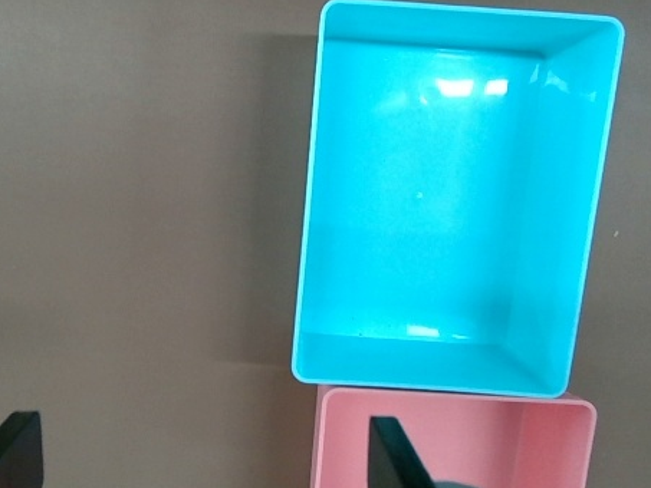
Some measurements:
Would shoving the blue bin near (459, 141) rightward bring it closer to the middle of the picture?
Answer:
no
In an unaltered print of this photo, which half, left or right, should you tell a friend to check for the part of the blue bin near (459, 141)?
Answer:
right
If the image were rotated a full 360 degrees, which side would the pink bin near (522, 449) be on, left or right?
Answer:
right
